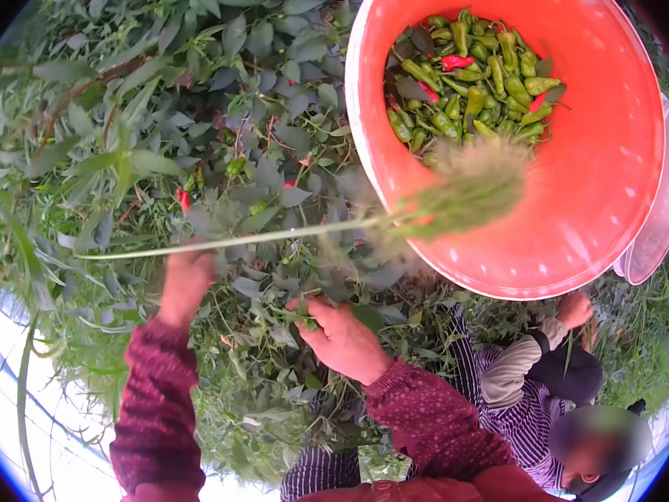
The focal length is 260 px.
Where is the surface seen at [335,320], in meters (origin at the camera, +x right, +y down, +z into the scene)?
(0.001, 0.075, 0.272)

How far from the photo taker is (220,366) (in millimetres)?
572

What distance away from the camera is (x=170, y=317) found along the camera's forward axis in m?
0.244

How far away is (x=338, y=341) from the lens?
0.872 feet

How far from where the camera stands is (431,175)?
33.6 centimetres

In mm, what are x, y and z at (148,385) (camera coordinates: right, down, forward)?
(-208, 151, 203)

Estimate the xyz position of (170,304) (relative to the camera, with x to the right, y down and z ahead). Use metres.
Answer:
(-0.189, 0.061, 0.250)

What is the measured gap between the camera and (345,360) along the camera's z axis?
262mm

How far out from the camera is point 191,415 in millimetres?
241

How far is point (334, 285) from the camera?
0.283 m

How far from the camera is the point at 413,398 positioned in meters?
0.228

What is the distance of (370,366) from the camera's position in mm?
258

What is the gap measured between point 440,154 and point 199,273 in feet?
1.183
